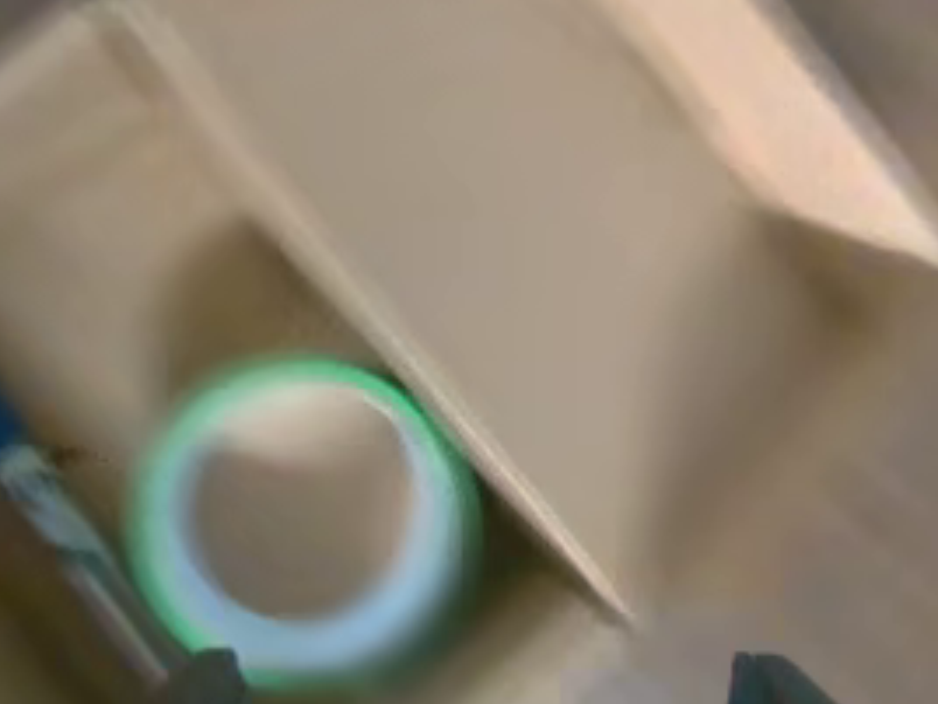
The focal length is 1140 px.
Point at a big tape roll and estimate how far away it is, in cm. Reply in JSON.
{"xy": [306, 506], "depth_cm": 36.1}
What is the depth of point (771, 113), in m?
0.342
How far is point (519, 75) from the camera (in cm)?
32.0
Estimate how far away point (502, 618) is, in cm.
31.3
